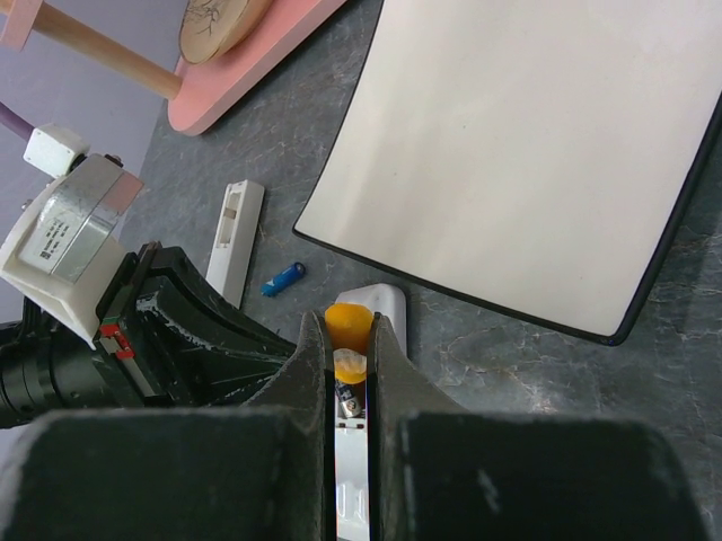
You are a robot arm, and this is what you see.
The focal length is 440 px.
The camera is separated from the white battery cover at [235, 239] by 0.37 metres.
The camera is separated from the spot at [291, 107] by 0.39 metres.
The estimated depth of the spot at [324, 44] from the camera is 0.38 metres.
